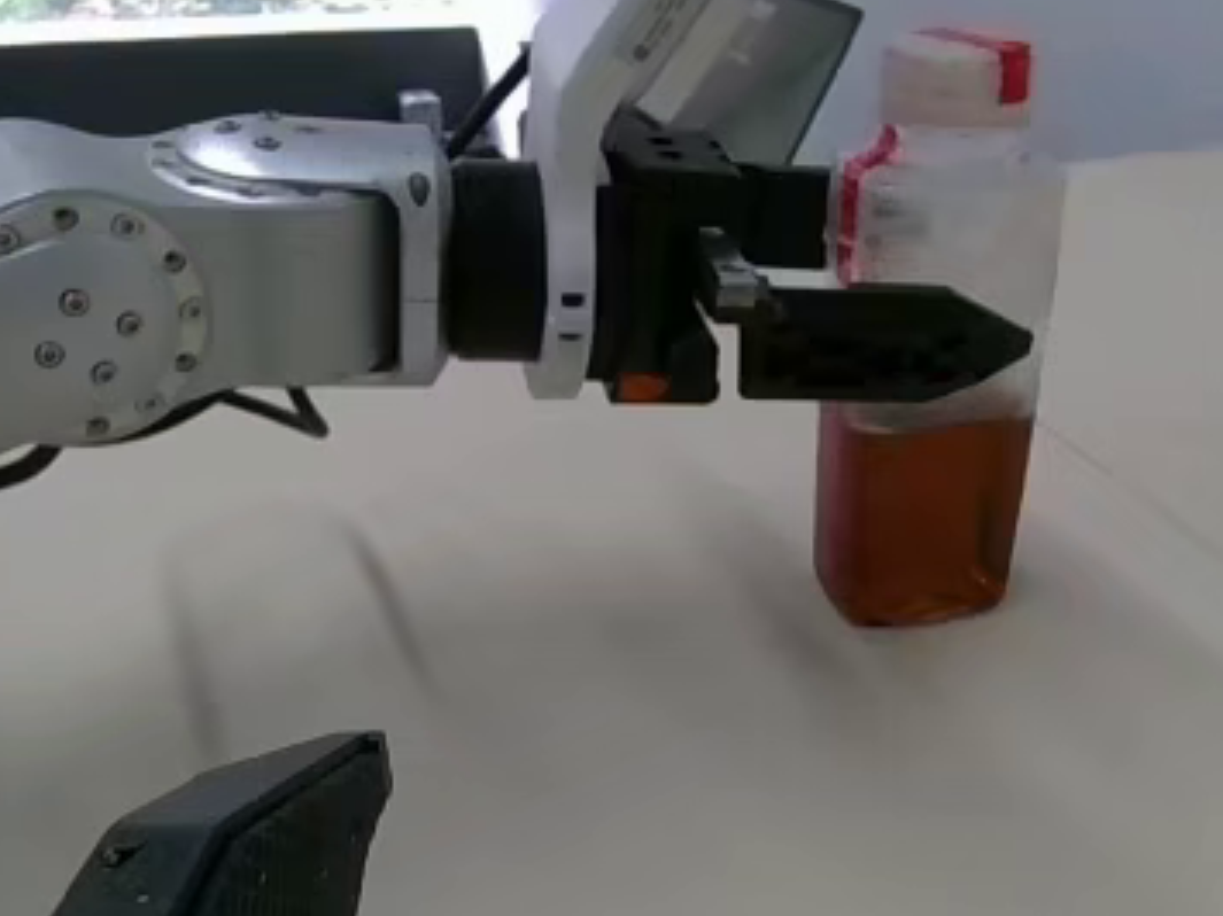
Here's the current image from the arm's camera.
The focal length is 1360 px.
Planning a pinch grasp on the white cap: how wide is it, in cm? approx. 2.3 cm
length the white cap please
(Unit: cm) approx. 3.5 cm
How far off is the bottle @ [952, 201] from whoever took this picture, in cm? approx. 33.6 cm
